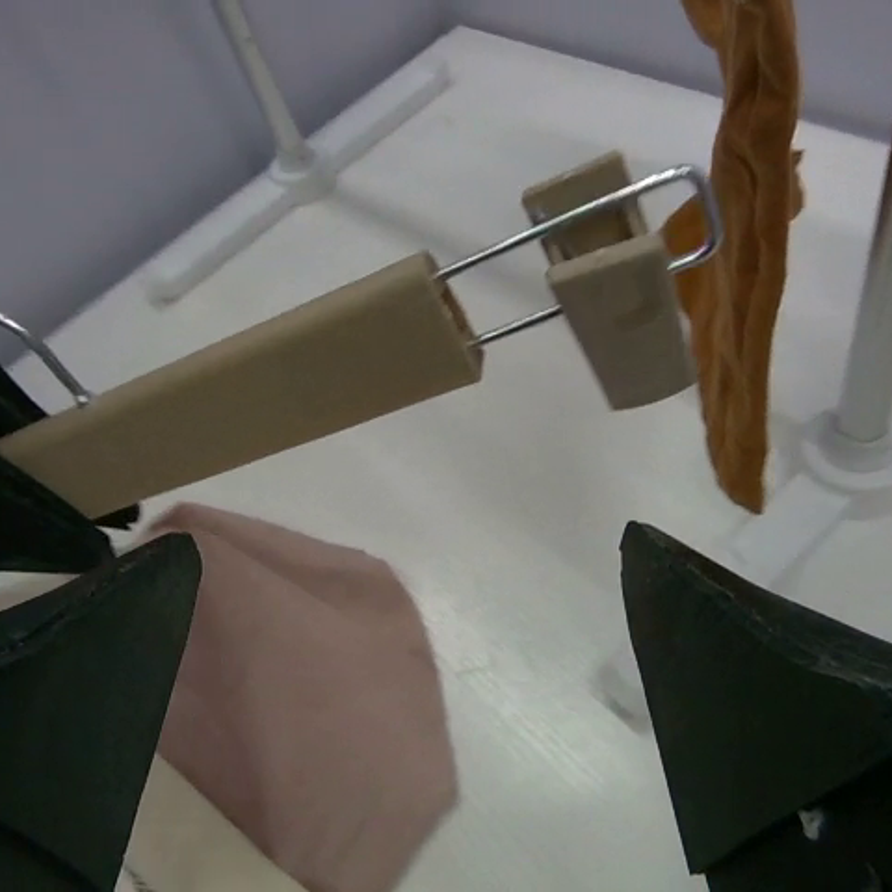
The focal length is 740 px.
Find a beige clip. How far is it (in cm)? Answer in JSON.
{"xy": [617, 292], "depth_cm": 14.2}
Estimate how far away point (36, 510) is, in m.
0.189
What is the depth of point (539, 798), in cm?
35.6
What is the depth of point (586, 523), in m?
0.433
